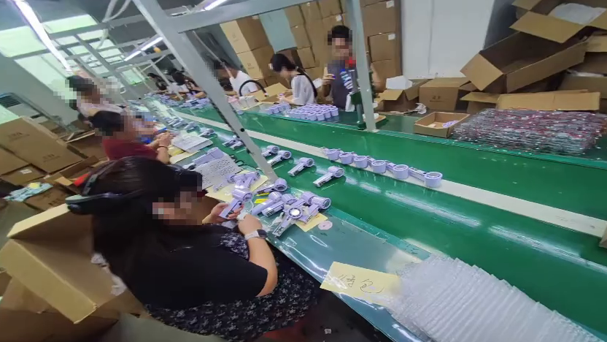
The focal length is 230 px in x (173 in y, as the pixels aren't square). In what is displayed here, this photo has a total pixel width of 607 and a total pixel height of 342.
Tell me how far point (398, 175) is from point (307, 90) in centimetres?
184.8

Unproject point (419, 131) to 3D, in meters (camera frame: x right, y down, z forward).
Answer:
(0.655, -0.284, 1.292)

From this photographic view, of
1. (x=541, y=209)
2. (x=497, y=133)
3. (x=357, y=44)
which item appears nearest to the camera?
(x=541, y=209)

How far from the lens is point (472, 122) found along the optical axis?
42.80 inches

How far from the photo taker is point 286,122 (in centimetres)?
246.9

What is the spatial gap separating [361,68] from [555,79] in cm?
216.7

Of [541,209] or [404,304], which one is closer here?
[404,304]

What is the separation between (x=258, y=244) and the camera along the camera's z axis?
29.02 inches

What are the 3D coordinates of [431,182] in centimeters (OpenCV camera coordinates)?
(50.8, 6.2, 86.1)

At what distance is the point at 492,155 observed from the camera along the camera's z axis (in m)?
1.062

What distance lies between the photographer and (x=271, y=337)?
1.014 meters

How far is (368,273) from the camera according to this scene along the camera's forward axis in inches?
23.06

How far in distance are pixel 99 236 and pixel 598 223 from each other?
4.297ft

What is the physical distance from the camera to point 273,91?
3.142 metres

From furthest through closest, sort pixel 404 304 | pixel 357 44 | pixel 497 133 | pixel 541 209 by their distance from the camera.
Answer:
pixel 357 44
pixel 497 133
pixel 541 209
pixel 404 304

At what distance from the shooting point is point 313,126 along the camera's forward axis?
6.920 feet

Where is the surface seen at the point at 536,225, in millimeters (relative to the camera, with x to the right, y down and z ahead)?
(691, 211, 578)

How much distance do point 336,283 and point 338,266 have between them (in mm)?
67

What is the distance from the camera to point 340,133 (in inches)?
66.54

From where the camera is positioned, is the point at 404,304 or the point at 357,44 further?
the point at 357,44

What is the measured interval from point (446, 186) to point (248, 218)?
0.775 meters

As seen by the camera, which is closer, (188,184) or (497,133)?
(188,184)

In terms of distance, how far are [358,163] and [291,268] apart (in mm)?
679
